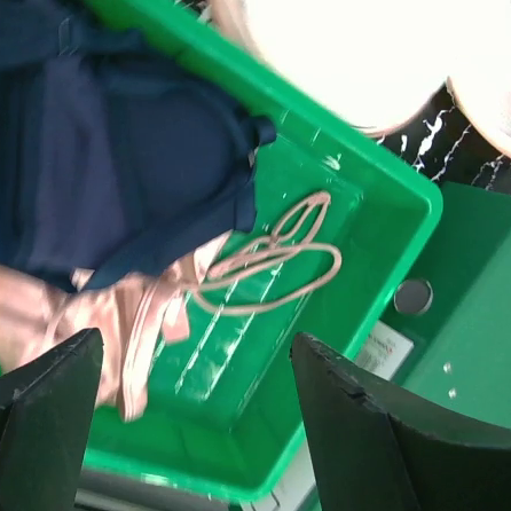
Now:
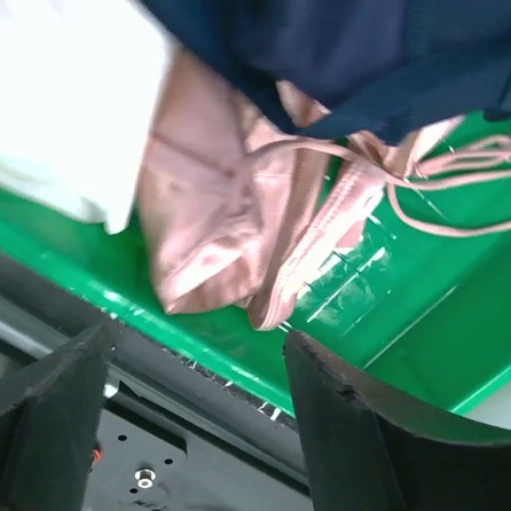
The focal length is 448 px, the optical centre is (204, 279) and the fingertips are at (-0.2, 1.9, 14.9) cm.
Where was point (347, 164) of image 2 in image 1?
[145, 288]
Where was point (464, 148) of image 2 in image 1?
[238, 252]
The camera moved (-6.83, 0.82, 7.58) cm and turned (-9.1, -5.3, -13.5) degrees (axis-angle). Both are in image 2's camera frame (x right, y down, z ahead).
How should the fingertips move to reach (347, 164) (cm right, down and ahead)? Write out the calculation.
In image 1: (145, 288)
Lens distortion: small
With the camera's turn undone = (145, 288) rotated by (9.1, 5.3, 13.5) degrees = (194, 208)
Disparity in x = 194 - 347 = -153 px
Pixels from centre = 194 - 204 = -10 px
Depth = (focal length * move right - pixels from centre * move ahead) / disparity = (448 * (-6.83) - (-10) * 7.58) / (-153) = (-3059.84 - (-75.8)) / (-153) = -2984.04 / (-153) = 19.5 cm
Right of the camera = (x - centre x) * depth / focal length = (347 - 204) * 19.5 / 448 = 6.2 cm
Down from the camera = (y - centre y) * depth / focal length = (164 - 279) * 19.5 / 448 = -5.0 cm
Offset = (right, down, depth) - fingertips = (6.2, -5.0, 19.5) - (-0.2, 1.9, 14.9) = (6.4, -6.9, 4.6) cm
Would the fingertips close on that exact spot? no
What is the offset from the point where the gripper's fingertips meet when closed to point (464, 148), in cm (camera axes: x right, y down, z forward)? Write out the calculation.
In image 1: (238, 252)
Lens distortion: small
With the camera's turn undone = (238, 252) rotated by (9.1, 5.3, 13.5) degrees = (295, 193)
Disparity in x = 295 - 464 = -169 px
Pixels from centre = 295 - 204 = 91 px
Depth = (focal length * move right - pixels from centre * move ahead) / disparity = (448 * (-6.83) - 91 * 7.58) / (-169) = (-3059.84 - 689.78) / (-169) = -3749.62 / (-169) = 22.2 cm
Right of the camera ≈ 13.1 cm
Down from the camera ≈ -6.6 cm
Offset = (right, down, depth) - fingertips = (13.1, -6.6, 22.2) - (-0.2, 1.9, 14.9) = (13.3, -8.5, 7.3) cm
Would the fingertips close on that exact spot? no
